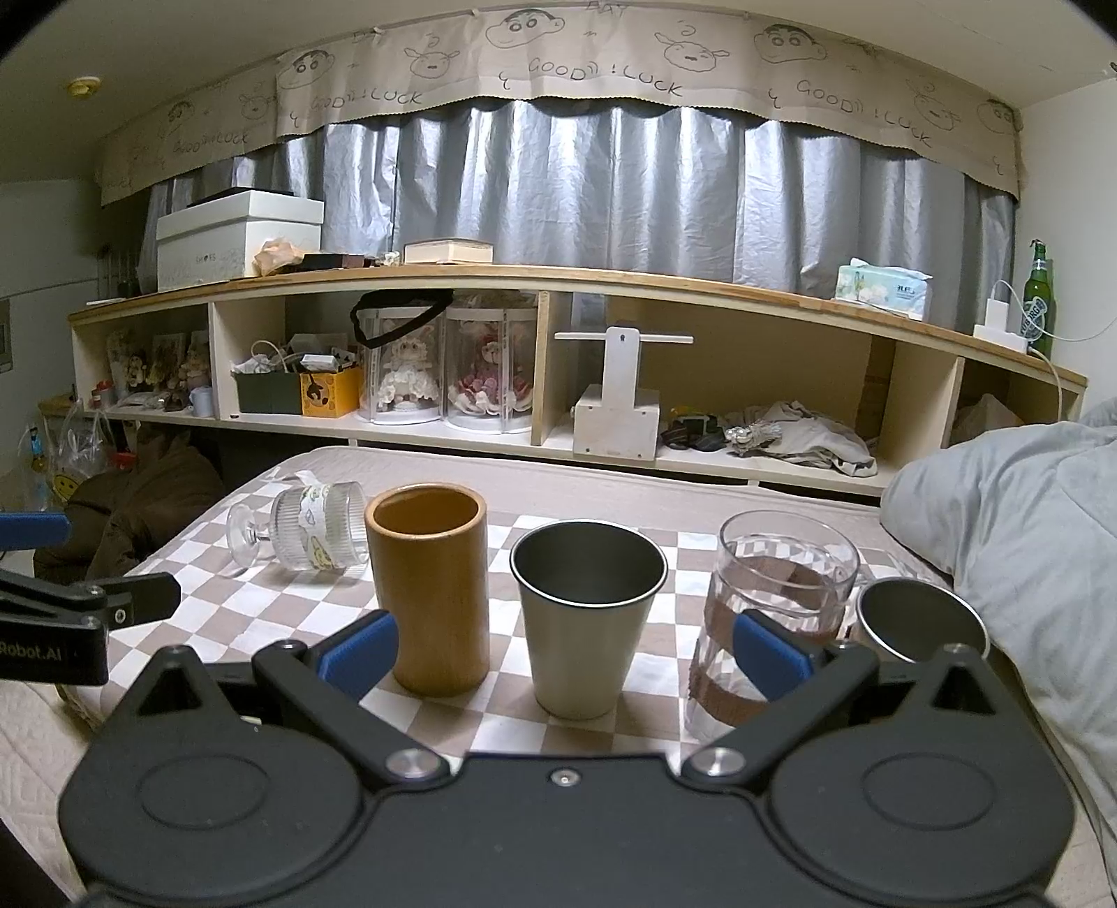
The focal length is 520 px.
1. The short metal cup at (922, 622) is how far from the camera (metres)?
0.251 metres
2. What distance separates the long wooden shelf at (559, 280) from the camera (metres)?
0.730 metres
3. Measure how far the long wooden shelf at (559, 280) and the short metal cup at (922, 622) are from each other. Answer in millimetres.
655 millimetres
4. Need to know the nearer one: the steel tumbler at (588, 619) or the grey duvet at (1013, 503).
the steel tumbler
